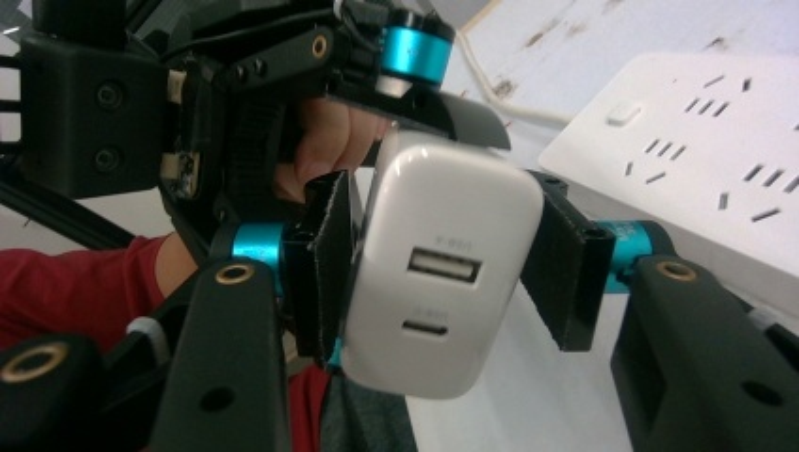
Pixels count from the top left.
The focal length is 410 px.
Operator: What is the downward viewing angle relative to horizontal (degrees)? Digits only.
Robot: 32
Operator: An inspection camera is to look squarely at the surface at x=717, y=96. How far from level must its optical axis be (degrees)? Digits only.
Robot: 88
